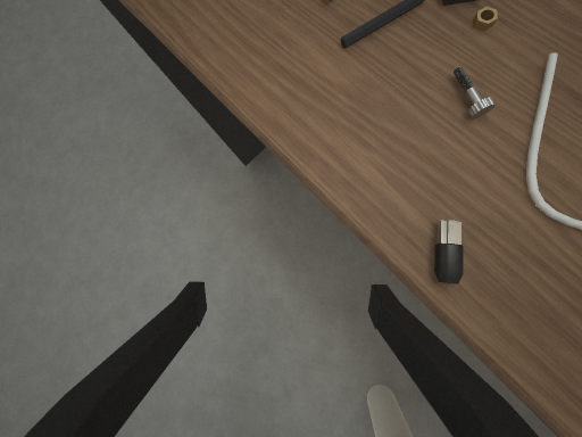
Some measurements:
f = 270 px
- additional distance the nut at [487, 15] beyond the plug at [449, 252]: 3.7cm
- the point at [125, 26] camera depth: 49.2cm
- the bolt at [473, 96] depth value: 18.4cm
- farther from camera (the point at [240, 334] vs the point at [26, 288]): the point at [26, 288]
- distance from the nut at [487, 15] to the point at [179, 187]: 115.7cm
